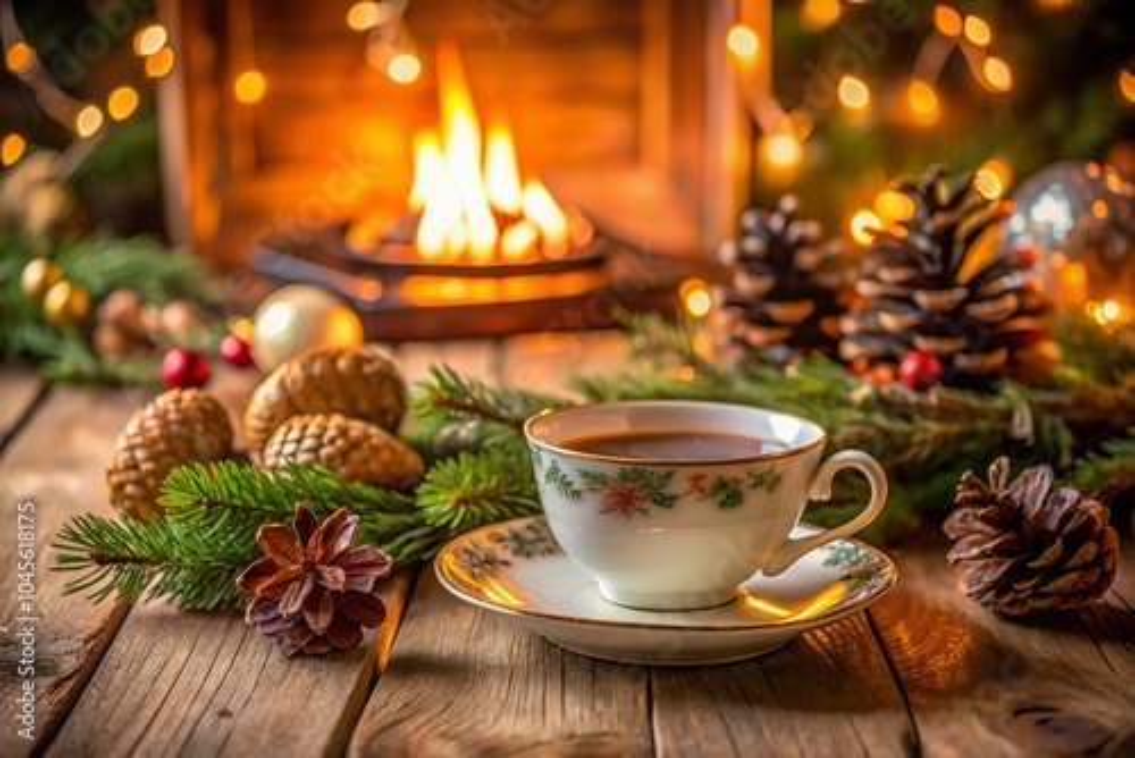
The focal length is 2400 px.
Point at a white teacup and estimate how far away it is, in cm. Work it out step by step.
Position in the image: (684, 495)
Edge pixels: (539, 486), (884, 500)
Span in the image = sqrt((884 - 539)^2 + (500 - 486)^2) = 345 px
Physical span: about 11.3 cm
Distance from the camera = focal length * physical span / span in the image = 2400 * 11.3 / 345 = 78.6 cm
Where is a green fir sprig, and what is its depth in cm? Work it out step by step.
Position in the image: (271, 498)
Edge pixels: (57, 566), (561, 402)
Span in the image = sqrt((561 - 57)^2 + (566 - 402)^2) = 530 px
Physical span: about 18.8 cm
Distance from the camera = focal length * physical span / span in the image = 2400 * 18.8 / 530 = 85.1 cm
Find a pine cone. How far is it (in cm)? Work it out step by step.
Position in the image: (949, 293)
Edge pixels: (879, 230), (1043, 377)
Span in the image = sqrt((1043 - 879)^2 + (377 - 230)^2) = 220 px
Physical span: about 9.1 cm
Distance from the camera = focal length * physical span / span in the image = 2400 * 9.1 / 220 = 99.3 cm
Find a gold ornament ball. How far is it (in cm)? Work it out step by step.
Position in the image: (300, 325)
Edge pixels: (253, 334), (357, 314)
Span in the image = sqrt((357 - 253)^2 + (334 - 314)^2) = 106 px
Physical span: about 5.0 cm
Distance from the camera = focal length * physical span / span in the image = 2400 * 5.0 / 106 = 113.2 cm
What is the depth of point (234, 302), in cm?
134.3
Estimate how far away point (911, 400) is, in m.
0.934
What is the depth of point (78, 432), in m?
1.101
